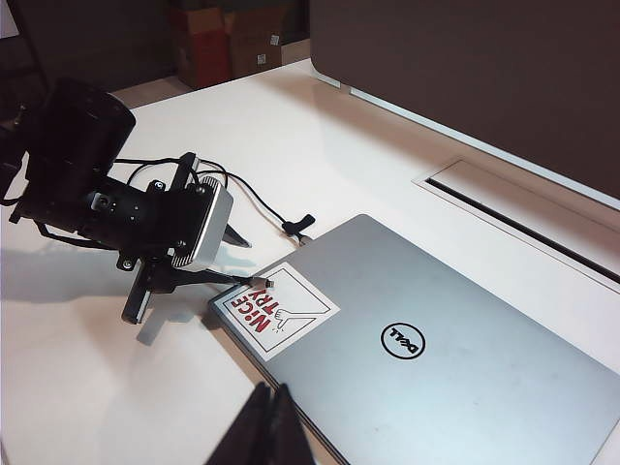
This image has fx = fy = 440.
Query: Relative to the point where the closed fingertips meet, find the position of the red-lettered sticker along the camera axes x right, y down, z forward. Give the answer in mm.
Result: (-32, 46, 329)
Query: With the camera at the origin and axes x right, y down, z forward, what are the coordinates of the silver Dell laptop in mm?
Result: (79, 117, 387)
